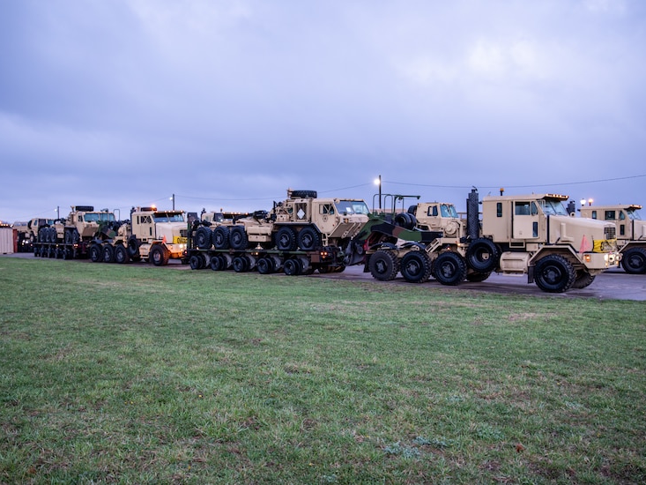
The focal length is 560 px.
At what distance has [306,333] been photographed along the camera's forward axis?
908cm

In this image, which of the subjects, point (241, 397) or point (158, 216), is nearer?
point (241, 397)

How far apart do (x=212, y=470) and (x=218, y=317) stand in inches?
267

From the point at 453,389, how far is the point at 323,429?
182 cm

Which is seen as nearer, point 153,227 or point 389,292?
point 389,292

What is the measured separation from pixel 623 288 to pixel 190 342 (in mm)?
14332

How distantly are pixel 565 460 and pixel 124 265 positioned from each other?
87.0ft

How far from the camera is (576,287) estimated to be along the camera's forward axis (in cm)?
1718

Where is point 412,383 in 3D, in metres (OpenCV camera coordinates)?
(0.99, 1.55, 6.22)

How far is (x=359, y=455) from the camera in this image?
4363mm

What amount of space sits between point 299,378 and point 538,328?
517 centimetres

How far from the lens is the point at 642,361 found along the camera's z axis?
23.8ft

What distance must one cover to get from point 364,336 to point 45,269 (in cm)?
2039

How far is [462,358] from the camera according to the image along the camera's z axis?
291 inches

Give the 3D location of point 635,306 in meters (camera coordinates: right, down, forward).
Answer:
(6.96, 1.42, 12.60)

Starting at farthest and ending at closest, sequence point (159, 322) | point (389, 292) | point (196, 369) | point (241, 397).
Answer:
point (389, 292) → point (159, 322) → point (196, 369) → point (241, 397)

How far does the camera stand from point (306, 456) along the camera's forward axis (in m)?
4.35

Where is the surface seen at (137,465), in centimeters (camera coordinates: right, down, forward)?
(-140, 168, 422)

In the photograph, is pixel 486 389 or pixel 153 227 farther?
pixel 153 227

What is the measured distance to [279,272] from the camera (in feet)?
78.4

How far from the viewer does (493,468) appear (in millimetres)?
4188

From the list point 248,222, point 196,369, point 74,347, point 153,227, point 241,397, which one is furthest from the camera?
point 153,227

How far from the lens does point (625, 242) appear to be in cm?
2448
